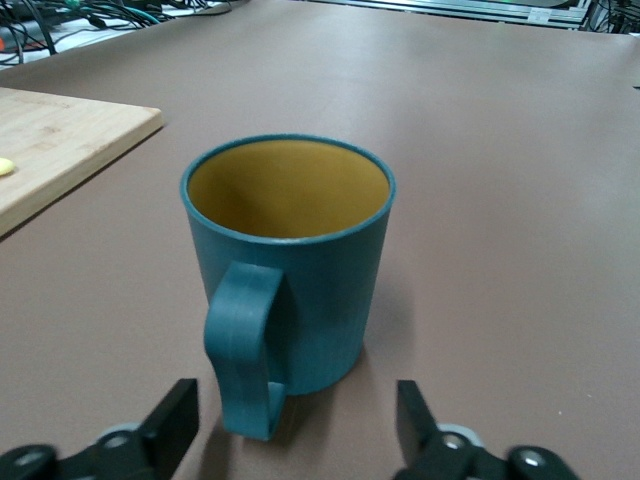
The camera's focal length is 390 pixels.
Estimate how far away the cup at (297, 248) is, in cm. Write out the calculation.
Actual size ≈ 11.6 cm
Edges: (279, 134), (319, 389)
Size in the image = √((319 - 279)² + (389 - 134)²) = 258 px
Depth = focal length × actual size / size in the image = 390 × 11.6 / 258 = 17.5 cm
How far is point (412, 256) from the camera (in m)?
0.258
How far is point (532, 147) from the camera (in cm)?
41.1
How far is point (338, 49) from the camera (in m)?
0.720
